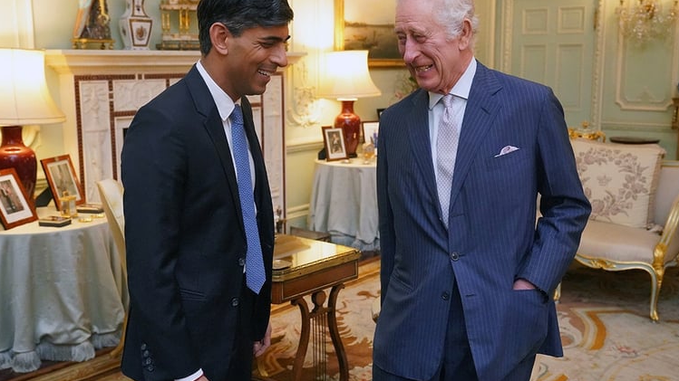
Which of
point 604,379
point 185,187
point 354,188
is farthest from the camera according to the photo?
point 354,188

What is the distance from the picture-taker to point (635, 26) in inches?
273

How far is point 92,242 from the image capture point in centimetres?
372

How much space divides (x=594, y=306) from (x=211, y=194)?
12.0ft

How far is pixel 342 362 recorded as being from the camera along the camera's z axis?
10.5 feet

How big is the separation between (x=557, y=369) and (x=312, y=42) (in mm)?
3722

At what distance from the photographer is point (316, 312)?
303 centimetres

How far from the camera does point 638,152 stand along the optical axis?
4.75 m

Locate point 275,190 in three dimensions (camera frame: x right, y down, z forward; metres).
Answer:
(-0.54, 0.00, 5.95)

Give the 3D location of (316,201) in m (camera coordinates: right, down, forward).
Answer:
(-0.19, 0.09, 6.11)

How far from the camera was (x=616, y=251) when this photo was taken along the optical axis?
14.4 feet

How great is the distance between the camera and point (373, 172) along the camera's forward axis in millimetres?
5886

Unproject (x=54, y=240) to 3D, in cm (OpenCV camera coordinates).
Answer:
(-143, 25, 360)

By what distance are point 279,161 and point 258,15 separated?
14.5ft

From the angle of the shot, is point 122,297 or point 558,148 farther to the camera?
point 122,297

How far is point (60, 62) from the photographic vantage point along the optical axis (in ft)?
13.9

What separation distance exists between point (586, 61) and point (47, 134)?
213 inches

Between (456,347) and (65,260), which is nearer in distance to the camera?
(456,347)

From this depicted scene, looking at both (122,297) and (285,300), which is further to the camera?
(122,297)

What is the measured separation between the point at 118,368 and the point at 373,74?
13.8 ft

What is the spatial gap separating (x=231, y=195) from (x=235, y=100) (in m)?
0.23

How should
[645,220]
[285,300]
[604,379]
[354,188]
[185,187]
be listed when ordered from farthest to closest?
[354,188] > [645,220] > [604,379] > [285,300] > [185,187]

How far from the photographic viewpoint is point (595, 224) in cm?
473
